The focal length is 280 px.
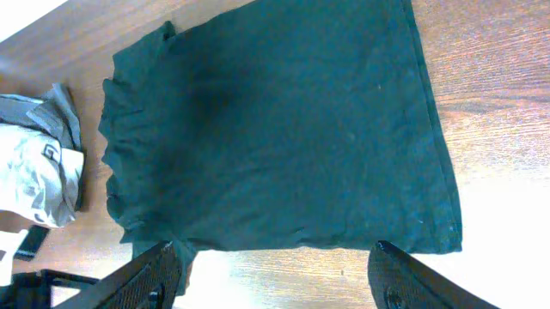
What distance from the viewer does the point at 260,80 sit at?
1.345ft

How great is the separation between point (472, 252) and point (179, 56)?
0.497m

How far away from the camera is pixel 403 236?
319 millimetres

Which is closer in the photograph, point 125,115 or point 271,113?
point 271,113

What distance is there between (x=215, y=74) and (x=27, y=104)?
0.501 metres

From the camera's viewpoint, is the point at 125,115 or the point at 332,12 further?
the point at 125,115

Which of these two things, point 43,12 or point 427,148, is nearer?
point 427,148

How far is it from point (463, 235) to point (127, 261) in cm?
53.3

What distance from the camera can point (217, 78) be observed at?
44.2 centimetres

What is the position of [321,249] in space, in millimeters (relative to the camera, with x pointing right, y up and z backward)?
(64, -124, -361)

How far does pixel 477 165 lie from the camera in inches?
11.58

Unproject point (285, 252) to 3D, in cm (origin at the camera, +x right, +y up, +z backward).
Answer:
(1.8, -13.6, -38.2)

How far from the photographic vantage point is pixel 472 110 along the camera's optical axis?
29.9 cm

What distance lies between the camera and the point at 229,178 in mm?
424

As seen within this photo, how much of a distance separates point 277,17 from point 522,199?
36.9 cm

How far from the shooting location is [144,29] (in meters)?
0.528

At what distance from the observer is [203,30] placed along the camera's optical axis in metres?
0.461
